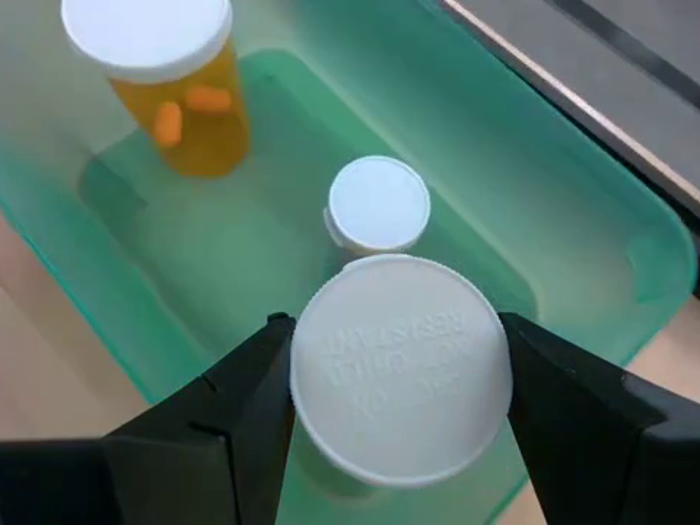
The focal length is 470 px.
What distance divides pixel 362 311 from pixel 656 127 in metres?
1.415

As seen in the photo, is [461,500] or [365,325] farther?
[461,500]

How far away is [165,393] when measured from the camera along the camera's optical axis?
156 mm

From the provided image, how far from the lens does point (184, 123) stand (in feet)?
0.495

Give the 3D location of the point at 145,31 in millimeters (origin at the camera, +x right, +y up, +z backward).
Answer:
(-54, 61, -126)

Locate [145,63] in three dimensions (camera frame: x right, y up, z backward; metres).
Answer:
(-0.053, 0.052, -0.123)

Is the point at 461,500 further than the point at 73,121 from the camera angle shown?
No

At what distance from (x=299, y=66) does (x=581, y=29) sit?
1393 millimetres

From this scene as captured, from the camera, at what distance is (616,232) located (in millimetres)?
133

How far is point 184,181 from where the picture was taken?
0.614ft

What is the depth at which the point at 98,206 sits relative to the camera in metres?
0.182

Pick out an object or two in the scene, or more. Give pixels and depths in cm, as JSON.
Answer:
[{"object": "white-capped medicine bottle", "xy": [400, 369], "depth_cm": 8.9}, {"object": "translucent green bin", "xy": [585, 219], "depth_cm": 14.0}]

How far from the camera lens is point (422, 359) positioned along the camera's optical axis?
9.0 centimetres

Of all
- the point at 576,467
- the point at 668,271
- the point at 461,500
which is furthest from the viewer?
the point at 461,500

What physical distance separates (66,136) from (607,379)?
20.6 cm

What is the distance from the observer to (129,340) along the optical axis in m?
0.160

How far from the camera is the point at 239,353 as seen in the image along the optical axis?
0.278ft

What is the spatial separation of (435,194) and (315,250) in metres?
0.052
